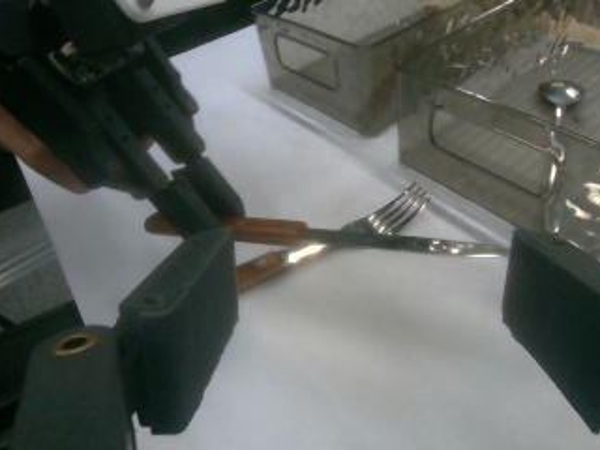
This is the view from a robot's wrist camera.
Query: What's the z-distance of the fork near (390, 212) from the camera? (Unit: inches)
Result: 10.5 inches.
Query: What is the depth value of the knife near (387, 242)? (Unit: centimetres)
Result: 20.8 centimetres.
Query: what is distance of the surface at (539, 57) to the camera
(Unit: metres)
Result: 0.368 metres.
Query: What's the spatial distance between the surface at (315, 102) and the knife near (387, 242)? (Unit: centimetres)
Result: 19.9 centimetres.
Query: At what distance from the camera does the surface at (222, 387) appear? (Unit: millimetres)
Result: 209 millimetres.
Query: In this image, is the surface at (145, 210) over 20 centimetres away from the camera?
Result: Yep.
